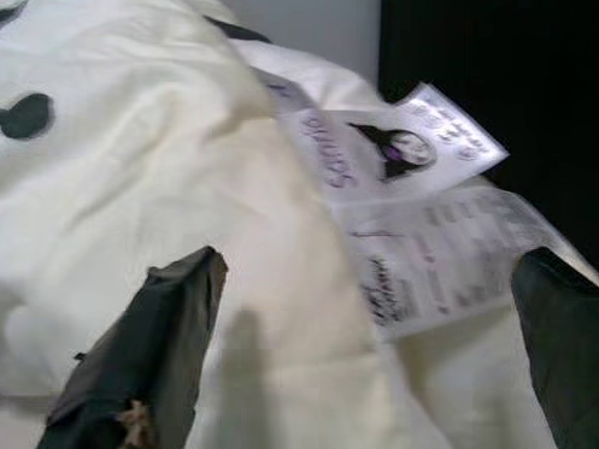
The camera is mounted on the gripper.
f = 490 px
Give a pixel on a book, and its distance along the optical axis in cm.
Not in this picture
depth from camera for the white care label @ <413, 214>
19.2cm
